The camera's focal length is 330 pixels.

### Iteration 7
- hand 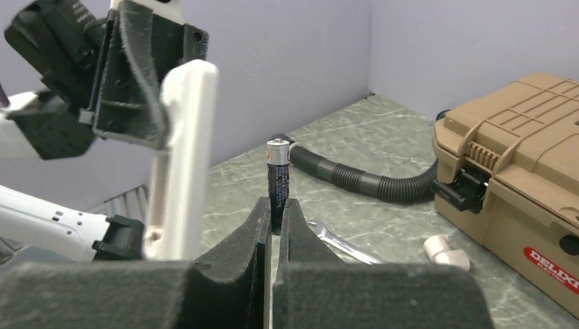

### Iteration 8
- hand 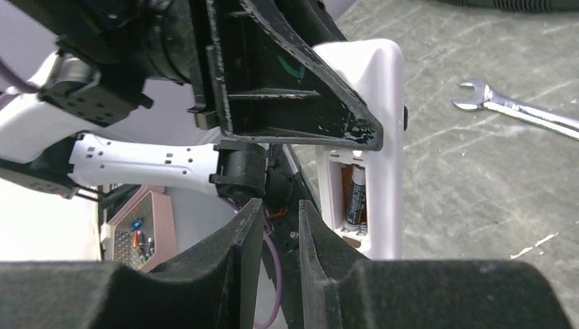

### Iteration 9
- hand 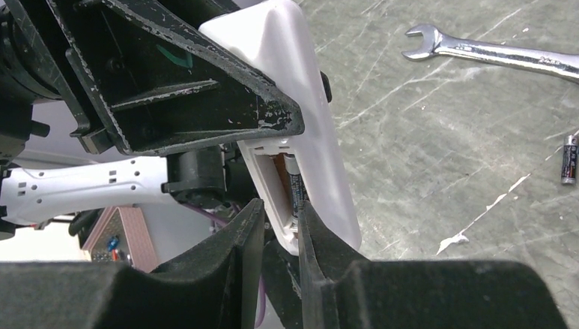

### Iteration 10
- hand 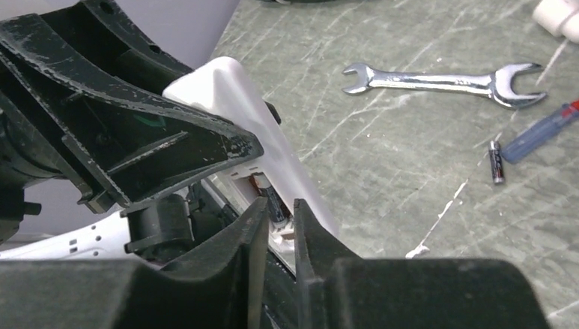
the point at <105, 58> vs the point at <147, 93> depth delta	25mm
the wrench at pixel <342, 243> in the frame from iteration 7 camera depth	583mm
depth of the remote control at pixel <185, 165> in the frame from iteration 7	189mm
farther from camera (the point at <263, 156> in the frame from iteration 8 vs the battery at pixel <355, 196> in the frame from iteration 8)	the point at <263, 156> in the frame from iteration 8
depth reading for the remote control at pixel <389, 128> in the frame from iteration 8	153mm
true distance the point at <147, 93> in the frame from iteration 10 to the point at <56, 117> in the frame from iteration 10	43mm
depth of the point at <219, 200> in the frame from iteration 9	437mm
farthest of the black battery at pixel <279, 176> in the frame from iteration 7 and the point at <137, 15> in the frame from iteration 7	the point at <137, 15> in the frame from iteration 7
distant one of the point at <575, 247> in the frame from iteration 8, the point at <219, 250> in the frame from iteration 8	the point at <575, 247> in the frame from iteration 8
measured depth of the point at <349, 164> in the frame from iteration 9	426mm
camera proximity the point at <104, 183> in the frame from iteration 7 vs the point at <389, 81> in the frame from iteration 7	the point at <104, 183> in the frame from iteration 7
